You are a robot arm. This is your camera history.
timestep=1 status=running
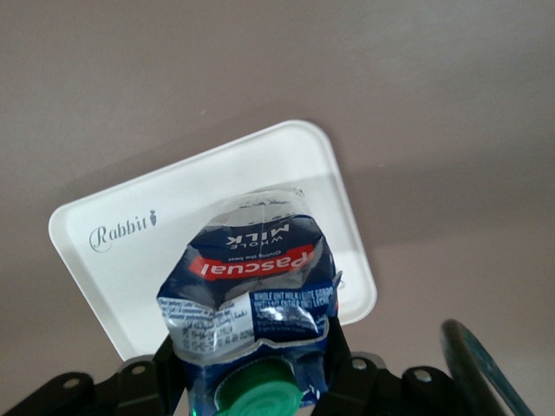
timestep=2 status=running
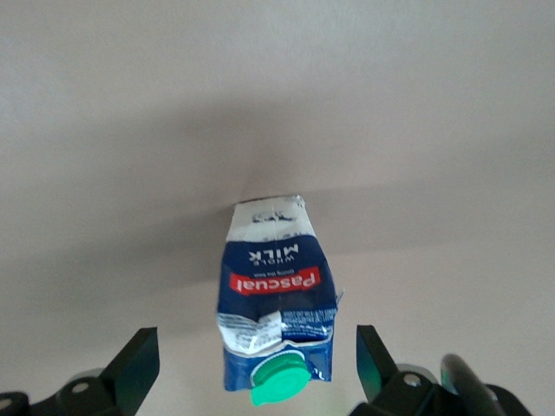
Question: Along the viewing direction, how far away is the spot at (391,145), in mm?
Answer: Approx. 340 mm.

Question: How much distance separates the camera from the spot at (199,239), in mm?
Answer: Approx. 376 mm.

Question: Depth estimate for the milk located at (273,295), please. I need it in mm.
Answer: Approx. 194 mm.

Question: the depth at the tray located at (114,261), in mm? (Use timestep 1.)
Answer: Approx. 359 mm.

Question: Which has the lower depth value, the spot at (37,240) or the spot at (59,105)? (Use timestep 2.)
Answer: The spot at (59,105).

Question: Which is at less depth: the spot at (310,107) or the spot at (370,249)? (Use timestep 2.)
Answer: The spot at (310,107).

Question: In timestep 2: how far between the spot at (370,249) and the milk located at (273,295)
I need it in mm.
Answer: Approx. 220 mm.

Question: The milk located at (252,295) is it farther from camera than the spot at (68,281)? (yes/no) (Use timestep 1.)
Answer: No.

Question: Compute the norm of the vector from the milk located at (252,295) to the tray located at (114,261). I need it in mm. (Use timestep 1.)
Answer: Approx. 298 mm.

